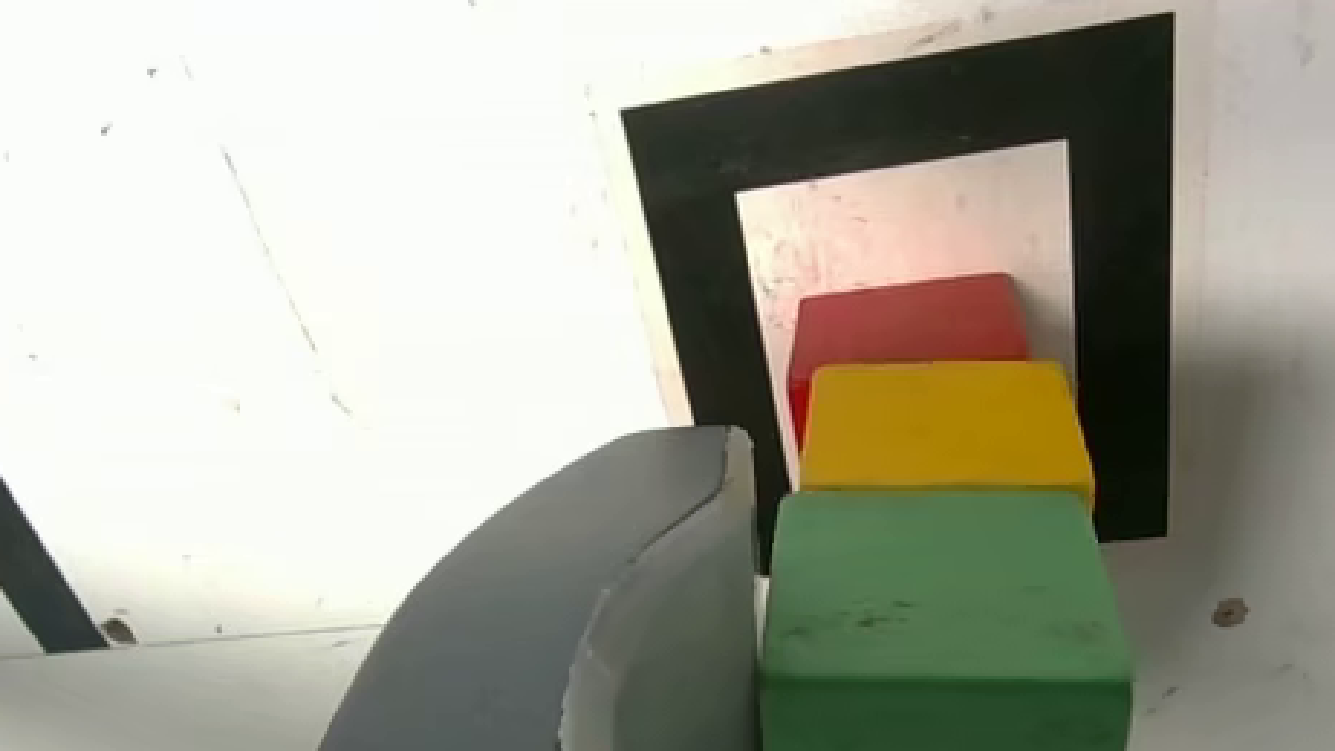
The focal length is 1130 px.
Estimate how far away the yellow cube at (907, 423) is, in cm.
16.4
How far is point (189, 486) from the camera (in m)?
0.265
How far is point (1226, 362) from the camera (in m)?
0.223
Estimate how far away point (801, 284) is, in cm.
22.3
